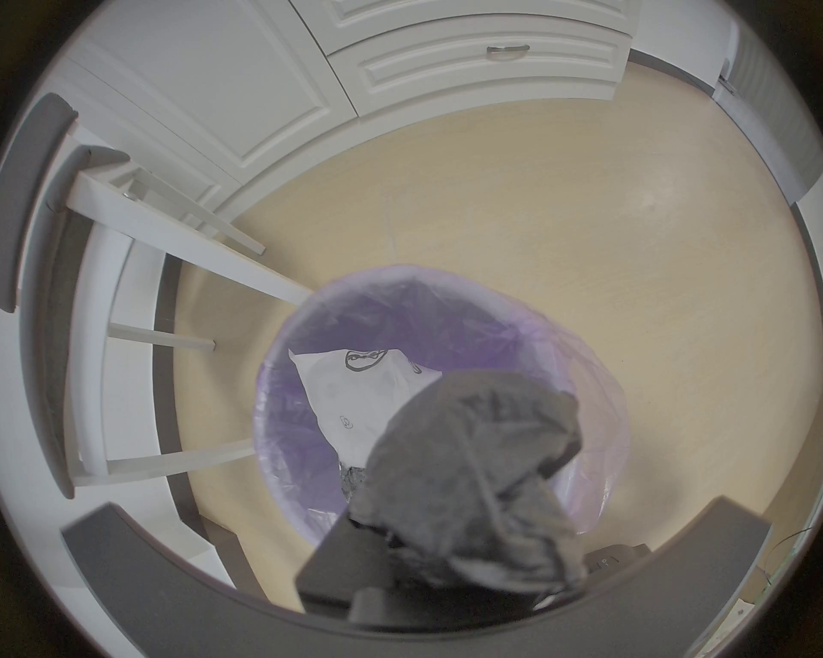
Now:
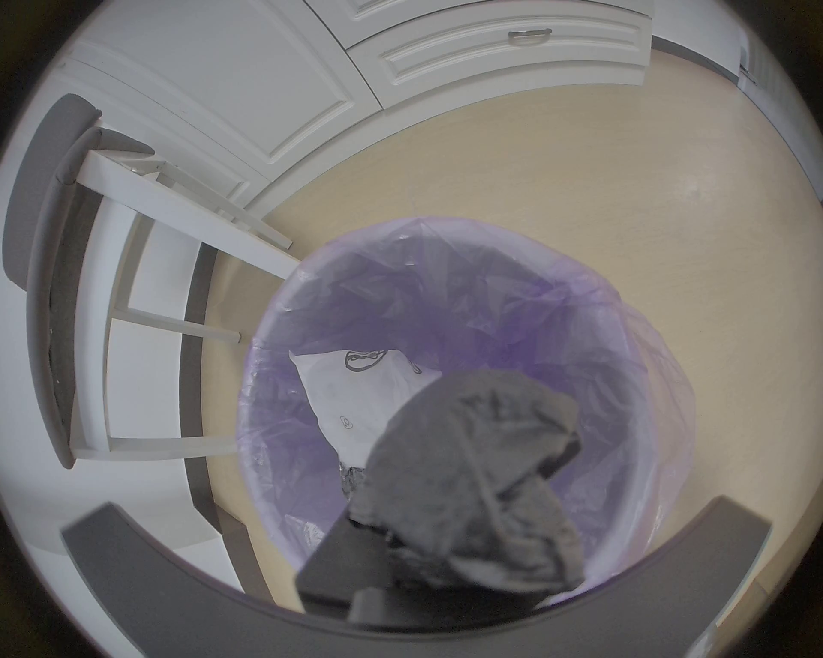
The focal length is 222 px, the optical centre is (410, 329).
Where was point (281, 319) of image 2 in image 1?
[288, 343]
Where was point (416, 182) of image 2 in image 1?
[389, 193]
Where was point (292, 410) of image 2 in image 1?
[298, 418]
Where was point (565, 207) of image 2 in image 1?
[526, 223]
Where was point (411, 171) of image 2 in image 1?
[384, 181]
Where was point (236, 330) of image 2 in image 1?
[210, 338]
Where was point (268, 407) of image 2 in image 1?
[281, 419]
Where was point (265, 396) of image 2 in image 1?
[278, 410]
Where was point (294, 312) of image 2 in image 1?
[300, 336]
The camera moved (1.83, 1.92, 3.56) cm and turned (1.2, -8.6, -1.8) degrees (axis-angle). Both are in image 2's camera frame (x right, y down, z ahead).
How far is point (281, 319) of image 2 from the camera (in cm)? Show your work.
Same point in image 1: (288, 343)
Lens distortion: too large to triangulate
Estimated depth ≈ 13.0 cm
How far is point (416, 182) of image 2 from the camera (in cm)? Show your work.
Same point in image 1: (389, 193)
Lens distortion: too large to triangulate
Estimated depth ≈ 42.2 cm
